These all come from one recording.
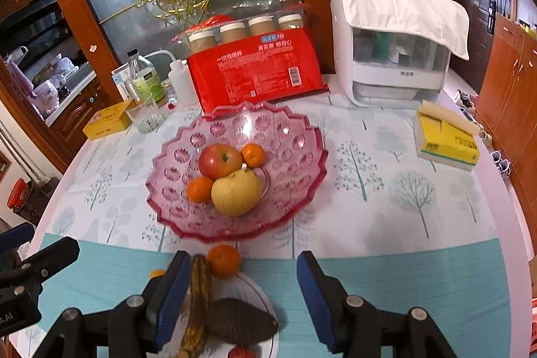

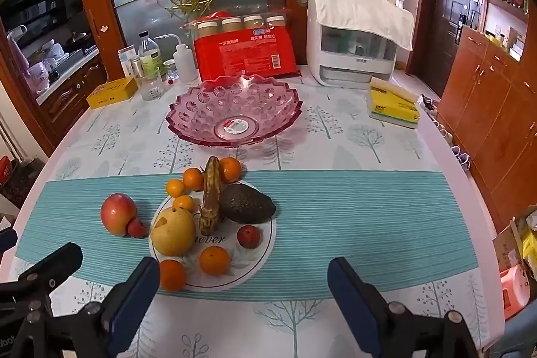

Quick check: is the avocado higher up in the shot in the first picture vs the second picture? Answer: no
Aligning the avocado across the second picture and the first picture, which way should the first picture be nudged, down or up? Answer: up
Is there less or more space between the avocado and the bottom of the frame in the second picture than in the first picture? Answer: more
